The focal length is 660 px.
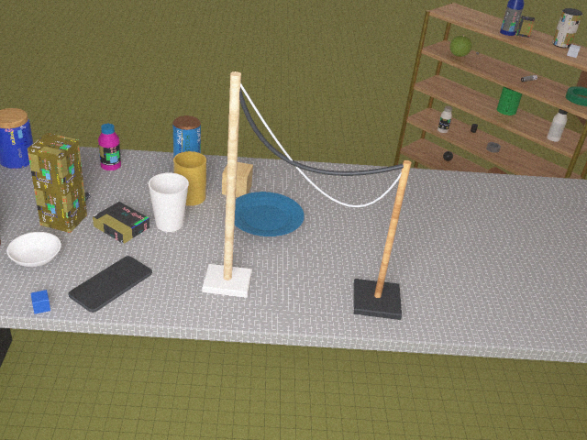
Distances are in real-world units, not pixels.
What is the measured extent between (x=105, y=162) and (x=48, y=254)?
33.4 centimetres

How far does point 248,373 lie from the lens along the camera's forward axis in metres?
2.07

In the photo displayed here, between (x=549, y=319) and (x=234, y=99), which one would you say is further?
(x=549, y=319)

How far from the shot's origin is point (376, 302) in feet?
4.16

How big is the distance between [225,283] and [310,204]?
354 mm

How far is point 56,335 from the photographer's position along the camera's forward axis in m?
2.12

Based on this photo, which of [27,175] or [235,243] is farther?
[27,175]

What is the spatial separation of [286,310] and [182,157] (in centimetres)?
46.0

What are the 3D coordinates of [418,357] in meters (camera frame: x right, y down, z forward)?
(0.408, 0.451, 2.190)

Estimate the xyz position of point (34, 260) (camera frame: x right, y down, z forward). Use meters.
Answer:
(-0.512, 0.081, 1.290)

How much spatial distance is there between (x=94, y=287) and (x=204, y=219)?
12.16 inches

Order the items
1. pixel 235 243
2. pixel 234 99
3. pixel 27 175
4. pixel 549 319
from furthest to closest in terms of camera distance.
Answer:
1. pixel 27 175
2. pixel 235 243
3. pixel 549 319
4. pixel 234 99

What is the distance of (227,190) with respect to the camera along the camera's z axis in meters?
1.16

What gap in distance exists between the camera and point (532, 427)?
2008 millimetres

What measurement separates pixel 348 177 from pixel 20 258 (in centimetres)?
78.8

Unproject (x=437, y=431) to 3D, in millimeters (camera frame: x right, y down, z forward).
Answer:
(419, 618, 1963)

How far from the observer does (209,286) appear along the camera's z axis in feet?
4.14

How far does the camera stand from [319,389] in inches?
80.54

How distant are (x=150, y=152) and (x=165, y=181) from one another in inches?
11.15

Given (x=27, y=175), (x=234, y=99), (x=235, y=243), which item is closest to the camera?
(x=234, y=99)

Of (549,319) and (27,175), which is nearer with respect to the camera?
(549,319)

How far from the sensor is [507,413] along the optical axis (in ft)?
6.69

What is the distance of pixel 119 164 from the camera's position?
1.59 meters
